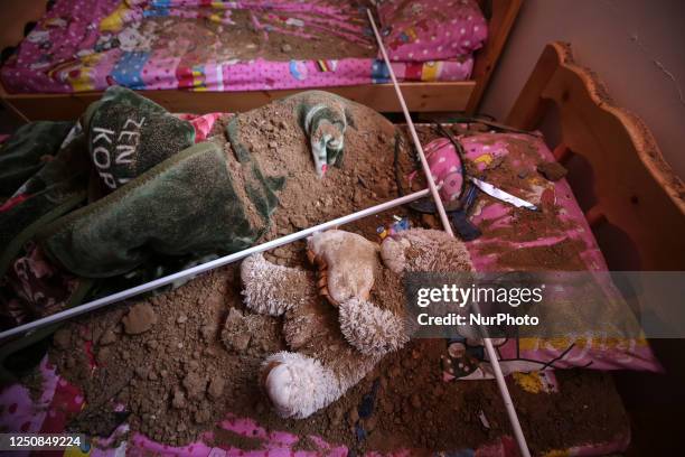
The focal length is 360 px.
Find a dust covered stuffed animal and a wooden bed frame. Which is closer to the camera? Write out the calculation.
Dust covered stuffed animal: pixel (339, 310), depth ≈ 68.3 cm
Wooden bed frame: pixel (608, 164), depth ≈ 89.2 cm
Compare the depths: 68.3 < 89.2
Answer: dust covered stuffed animal
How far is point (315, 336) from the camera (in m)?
0.720
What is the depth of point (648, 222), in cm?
80.0
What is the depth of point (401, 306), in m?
0.681
